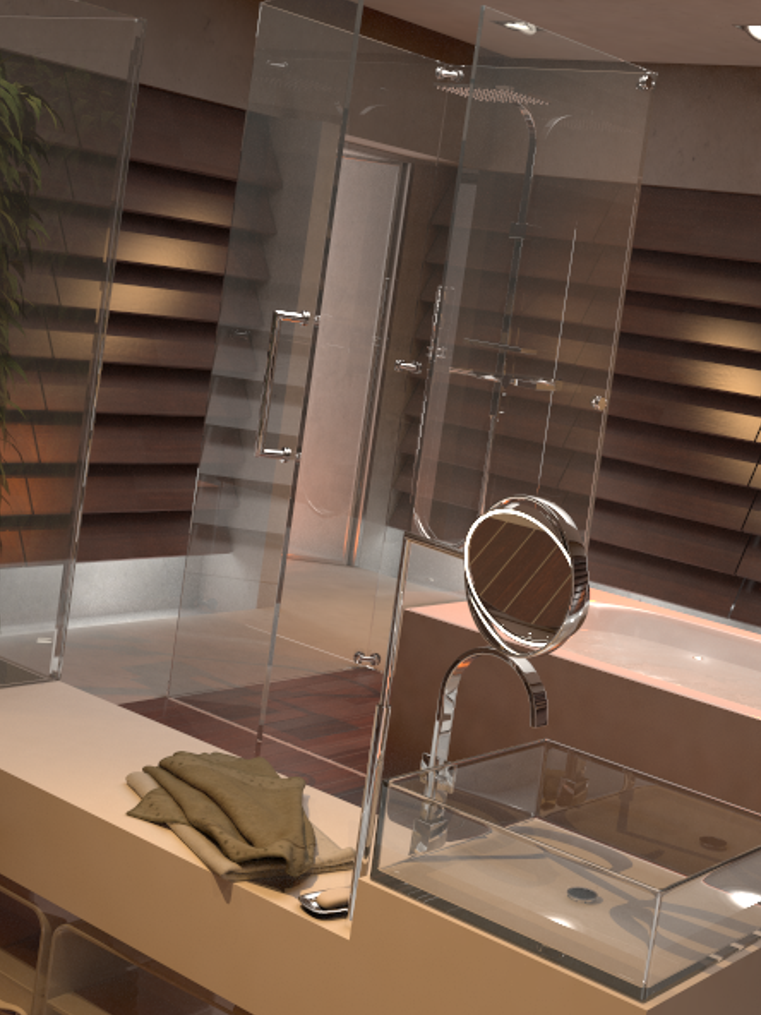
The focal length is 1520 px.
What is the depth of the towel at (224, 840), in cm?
218.9
